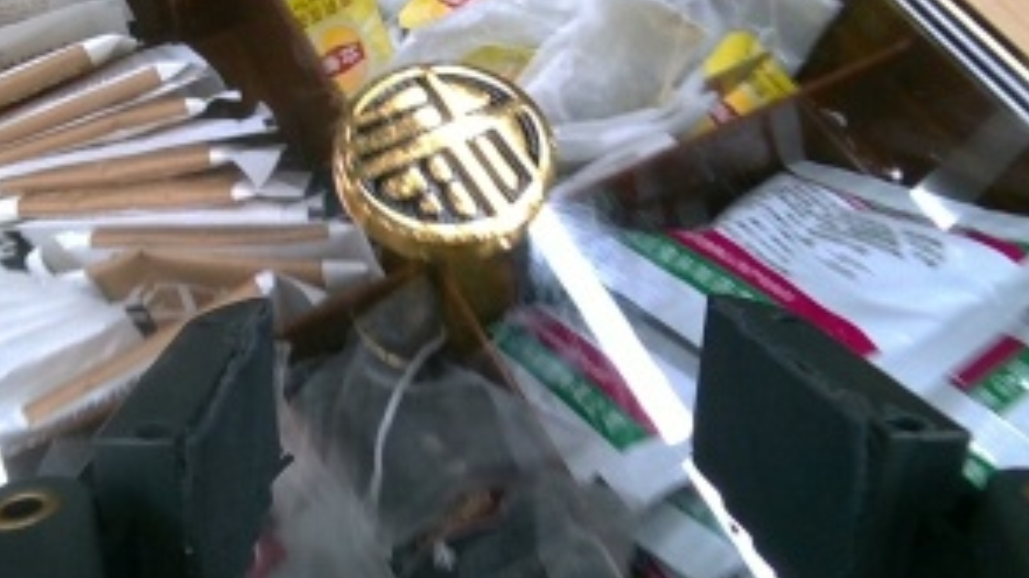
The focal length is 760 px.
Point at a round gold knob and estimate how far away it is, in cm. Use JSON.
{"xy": [442, 159], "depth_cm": 11.0}
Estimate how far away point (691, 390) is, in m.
0.139
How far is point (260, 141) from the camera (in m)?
0.165
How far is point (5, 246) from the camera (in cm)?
13.7
